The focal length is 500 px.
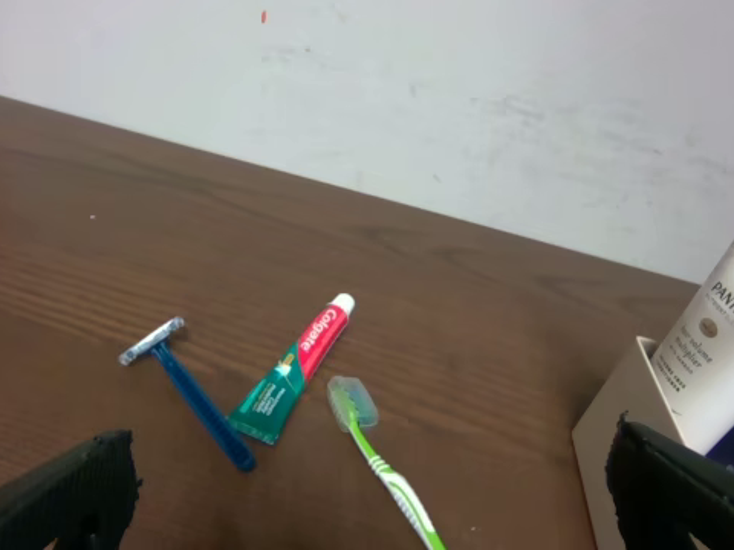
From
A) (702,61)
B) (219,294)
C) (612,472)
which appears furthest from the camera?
(702,61)

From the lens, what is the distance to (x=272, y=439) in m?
0.285

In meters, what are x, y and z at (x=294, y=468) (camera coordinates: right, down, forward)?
(-0.041, 0.109, 0.278)

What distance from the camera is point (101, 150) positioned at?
56.5 centimetres

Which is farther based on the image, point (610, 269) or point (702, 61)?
point (610, 269)

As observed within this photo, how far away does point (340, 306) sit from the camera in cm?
38.1

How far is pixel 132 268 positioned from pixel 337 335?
178mm

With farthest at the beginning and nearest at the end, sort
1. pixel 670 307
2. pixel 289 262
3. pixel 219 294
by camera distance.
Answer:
pixel 670 307, pixel 289 262, pixel 219 294

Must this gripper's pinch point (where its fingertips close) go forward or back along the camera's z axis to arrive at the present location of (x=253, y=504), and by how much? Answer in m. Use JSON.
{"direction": "forward", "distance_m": 0.159}

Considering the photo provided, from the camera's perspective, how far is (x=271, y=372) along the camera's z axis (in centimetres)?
31.7

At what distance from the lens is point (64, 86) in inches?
23.86

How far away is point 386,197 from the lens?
62.4 centimetres

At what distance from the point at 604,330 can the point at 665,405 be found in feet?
0.808

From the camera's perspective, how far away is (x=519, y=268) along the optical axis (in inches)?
21.68

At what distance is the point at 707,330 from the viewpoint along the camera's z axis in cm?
24.8

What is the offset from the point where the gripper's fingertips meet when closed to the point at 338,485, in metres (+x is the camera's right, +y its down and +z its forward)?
(-0.014, 0.083, 0.181)

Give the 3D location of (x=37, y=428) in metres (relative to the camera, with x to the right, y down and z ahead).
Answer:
(-0.177, 0.083, 0.263)

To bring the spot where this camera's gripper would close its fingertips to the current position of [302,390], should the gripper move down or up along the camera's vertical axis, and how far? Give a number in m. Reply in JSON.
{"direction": "down", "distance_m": 0.040}

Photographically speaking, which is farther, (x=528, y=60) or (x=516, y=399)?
(x=528, y=60)

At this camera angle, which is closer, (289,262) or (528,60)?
(289,262)

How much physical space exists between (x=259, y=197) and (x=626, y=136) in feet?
1.344

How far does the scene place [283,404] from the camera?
30.3 centimetres

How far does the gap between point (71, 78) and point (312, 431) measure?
558mm

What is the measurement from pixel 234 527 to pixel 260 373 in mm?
108

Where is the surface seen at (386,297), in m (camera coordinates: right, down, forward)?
(0.017, 0.020, 0.443)

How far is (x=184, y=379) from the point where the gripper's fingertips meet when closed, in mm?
240

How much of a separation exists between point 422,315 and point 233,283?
163 millimetres
